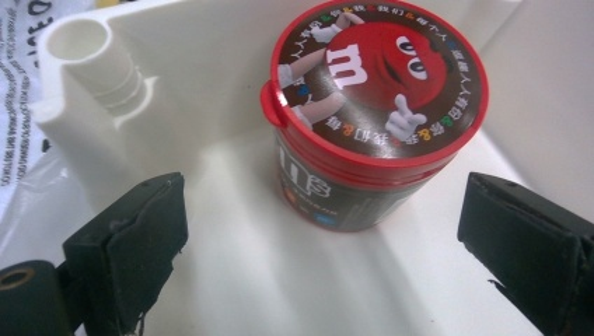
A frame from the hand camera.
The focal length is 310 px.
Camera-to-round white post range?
approx. 84 mm
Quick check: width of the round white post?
approx. 16 mm
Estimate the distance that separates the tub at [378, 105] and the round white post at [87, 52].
approx. 82 mm
